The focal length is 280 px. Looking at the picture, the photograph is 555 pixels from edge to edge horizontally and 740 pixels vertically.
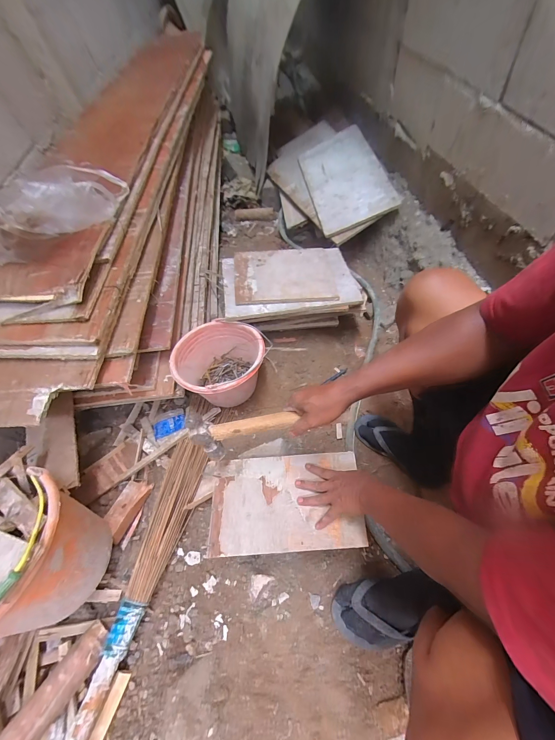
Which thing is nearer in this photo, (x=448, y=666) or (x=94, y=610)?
(x=448, y=666)

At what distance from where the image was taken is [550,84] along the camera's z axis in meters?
0.566

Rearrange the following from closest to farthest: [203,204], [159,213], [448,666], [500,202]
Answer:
[448,666]
[500,202]
[159,213]
[203,204]

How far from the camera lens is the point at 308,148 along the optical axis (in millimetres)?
1416

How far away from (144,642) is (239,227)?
1708 mm

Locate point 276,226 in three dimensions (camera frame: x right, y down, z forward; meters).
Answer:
(0.004, -0.765, 1.565)

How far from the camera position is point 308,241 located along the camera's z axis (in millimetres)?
1400

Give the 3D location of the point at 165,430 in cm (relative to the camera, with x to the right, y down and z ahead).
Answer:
(-33.2, 18.7, 85.7)

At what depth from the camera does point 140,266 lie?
0.851m

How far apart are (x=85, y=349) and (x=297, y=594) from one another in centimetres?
70.1

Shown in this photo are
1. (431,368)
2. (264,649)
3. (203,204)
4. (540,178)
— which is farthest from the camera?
(203,204)

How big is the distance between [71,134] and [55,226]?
75.4cm

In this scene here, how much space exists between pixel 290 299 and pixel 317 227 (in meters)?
0.607

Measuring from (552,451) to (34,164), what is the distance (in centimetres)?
145.0

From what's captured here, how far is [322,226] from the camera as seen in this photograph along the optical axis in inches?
47.60

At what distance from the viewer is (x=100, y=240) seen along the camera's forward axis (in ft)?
2.447

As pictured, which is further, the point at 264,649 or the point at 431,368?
the point at 264,649

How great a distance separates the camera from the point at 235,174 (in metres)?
1.971

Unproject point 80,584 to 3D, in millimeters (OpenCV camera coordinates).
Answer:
(-396, 439, 573)

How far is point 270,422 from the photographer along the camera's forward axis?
486mm

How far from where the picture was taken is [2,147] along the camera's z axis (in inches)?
35.18

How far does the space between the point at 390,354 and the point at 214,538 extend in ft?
1.615
